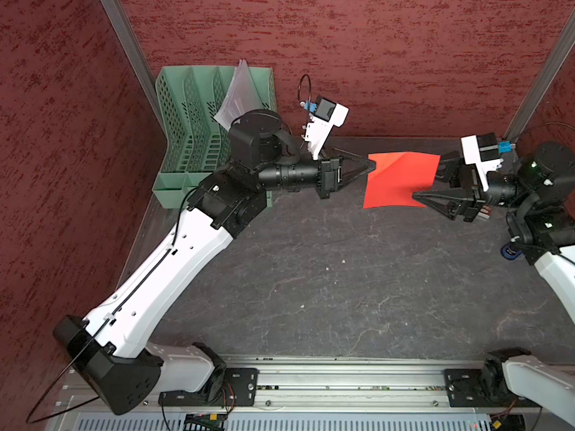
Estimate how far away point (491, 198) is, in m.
0.56
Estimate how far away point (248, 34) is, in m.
0.97
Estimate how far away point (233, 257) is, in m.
0.95
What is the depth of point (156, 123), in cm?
117.4
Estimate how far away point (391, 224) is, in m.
1.02
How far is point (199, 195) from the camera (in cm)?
47.4
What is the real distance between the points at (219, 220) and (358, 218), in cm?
63.3
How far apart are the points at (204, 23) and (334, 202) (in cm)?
61.6
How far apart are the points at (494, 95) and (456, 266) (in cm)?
56.7
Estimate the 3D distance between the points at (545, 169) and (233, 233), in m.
0.44
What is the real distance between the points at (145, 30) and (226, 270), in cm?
69.0
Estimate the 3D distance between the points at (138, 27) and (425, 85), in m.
0.84
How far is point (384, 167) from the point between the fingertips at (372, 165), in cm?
2.0
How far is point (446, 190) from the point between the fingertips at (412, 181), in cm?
6.0
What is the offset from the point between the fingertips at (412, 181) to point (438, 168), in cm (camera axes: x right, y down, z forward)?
5.2, -2.1, 2.6
